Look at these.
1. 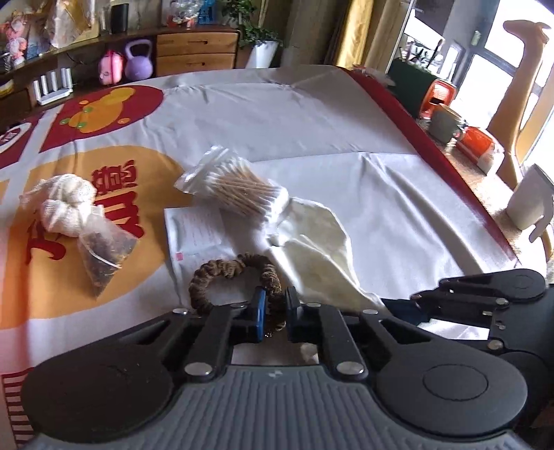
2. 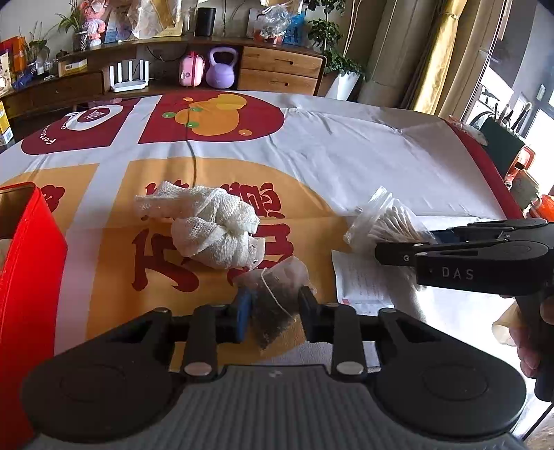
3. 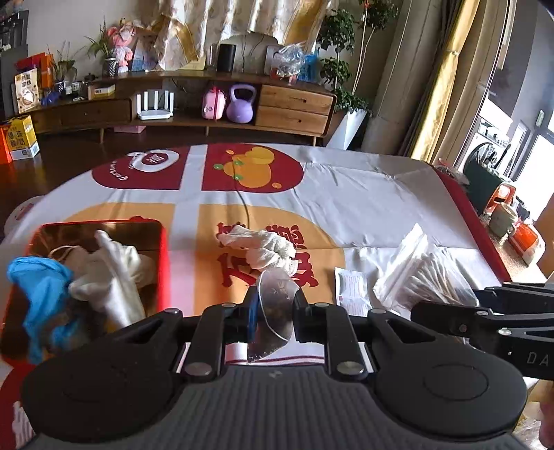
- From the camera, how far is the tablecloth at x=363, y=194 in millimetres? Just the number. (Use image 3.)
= 544
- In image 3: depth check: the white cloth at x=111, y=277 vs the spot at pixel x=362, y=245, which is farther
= spot at pixel x=362, y=245
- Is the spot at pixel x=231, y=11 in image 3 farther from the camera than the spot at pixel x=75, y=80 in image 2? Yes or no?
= Yes
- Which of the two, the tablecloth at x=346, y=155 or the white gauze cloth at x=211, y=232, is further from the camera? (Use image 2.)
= tablecloth
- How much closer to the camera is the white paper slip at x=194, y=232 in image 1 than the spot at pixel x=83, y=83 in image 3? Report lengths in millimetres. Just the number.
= 992
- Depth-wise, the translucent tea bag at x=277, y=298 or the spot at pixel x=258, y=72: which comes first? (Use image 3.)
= translucent tea bag at x=277, y=298
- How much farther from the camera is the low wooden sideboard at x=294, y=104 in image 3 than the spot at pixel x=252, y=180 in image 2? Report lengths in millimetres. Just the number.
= 1306
